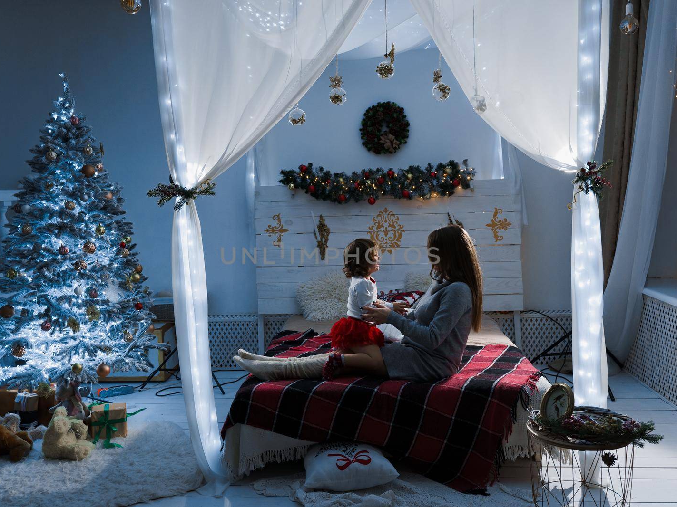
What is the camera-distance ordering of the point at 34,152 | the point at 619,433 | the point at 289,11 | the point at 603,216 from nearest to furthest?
the point at 619,433 < the point at 289,11 < the point at 34,152 < the point at 603,216

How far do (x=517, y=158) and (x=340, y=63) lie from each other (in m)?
1.65

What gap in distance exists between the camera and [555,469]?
9.60 feet

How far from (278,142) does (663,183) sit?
3047 mm

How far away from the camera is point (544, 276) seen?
5001 mm

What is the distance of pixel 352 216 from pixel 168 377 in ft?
6.44

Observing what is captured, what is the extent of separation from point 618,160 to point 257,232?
2818 millimetres

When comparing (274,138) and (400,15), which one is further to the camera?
(274,138)

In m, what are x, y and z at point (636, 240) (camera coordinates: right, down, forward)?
(2.13, -0.10, 4.32)

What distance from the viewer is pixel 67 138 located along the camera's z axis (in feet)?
12.7

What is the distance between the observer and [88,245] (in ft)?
12.5

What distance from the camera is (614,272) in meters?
4.43

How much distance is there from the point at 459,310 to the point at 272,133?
2.69 m

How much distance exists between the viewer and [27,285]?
3686 mm

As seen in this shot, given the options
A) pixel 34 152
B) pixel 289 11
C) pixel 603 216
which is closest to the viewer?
pixel 289 11

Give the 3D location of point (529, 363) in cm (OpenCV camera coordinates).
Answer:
(109, 63, 343)

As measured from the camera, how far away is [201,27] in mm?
2793

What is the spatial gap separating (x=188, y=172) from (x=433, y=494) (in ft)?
6.25

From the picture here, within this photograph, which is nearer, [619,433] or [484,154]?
[619,433]

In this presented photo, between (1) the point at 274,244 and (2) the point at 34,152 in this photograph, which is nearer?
(2) the point at 34,152

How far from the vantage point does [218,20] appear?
110 inches

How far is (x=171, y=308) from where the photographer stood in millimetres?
4853

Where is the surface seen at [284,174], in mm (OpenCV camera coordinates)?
(-434, -637, 4822)
